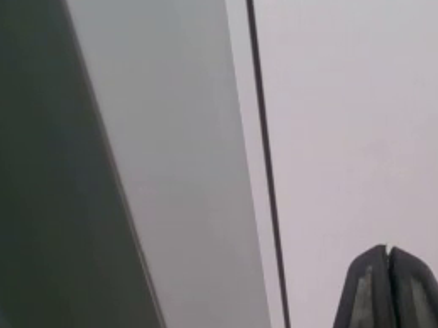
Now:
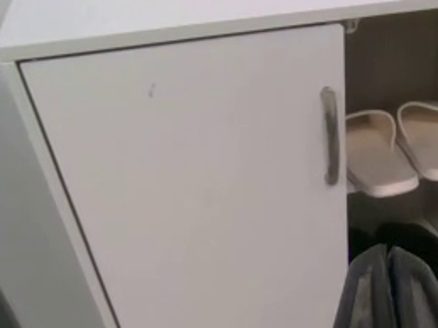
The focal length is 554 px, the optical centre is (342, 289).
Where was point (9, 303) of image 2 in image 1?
[122, 165]
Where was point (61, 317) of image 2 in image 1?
[185, 199]
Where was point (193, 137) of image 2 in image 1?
out of view
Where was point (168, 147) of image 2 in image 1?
out of view
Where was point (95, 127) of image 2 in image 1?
out of view
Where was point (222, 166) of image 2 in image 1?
out of view
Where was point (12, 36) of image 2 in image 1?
out of view
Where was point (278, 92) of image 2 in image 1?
out of view
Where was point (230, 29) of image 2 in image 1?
out of view
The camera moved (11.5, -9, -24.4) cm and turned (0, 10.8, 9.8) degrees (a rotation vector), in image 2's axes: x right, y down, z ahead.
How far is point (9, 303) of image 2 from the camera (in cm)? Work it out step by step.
In image 1: (122, 165)
Lens distortion: small
Corrected for the turn = (122, 165) rotated by (0, -10.8, -9.8) degrees = (-31, 205)
Parallax in y = 205 − 303 = -98 px
Pixels from centre = 205 − 289 = -84 px
Depth = (focal length × move down − pixels from centre × move ahead) / parallax = (554 × (-9) − (-84) × (-24.4)) / (-98) = (-4986 − 2049.6) / (-98) = -7035.6 / (-98) = 71.8 cm
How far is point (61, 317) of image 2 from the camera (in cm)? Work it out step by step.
In image 1: (185, 199)
Lens distortion: small
Corrected for the turn = (185, 199) rotated by (0, -10.8, -9.8) degrees = (50, 232)
Parallax in y = 232 − 317 = -85 px
Pixels from centre = 232 − 289 = -57 px
Depth = (focal length × move down − pixels from centre × move ahead) / parallax = (554 × (-9) − (-57) × (-24.4)) / (-85) = (-4986 − 1390.8) / (-85) = -6376.8 / (-85) = 75.0 cm
